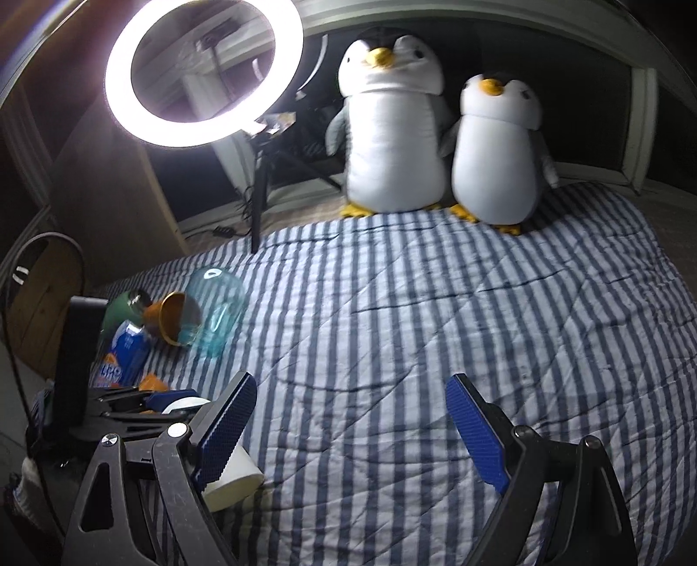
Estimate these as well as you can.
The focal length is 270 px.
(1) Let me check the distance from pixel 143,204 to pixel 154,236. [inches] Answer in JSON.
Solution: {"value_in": 3.1}
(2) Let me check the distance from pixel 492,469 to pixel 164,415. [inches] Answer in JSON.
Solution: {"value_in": 8.1}
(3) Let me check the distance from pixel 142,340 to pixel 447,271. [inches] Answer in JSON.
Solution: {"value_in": 17.8}
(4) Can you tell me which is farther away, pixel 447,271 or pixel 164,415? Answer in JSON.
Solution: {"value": "pixel 447,271"}
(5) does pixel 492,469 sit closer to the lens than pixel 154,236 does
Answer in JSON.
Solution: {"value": true}
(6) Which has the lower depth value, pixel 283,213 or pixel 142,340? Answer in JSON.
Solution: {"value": "pixel 142,340"}
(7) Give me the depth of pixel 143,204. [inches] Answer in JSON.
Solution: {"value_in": 16.2}
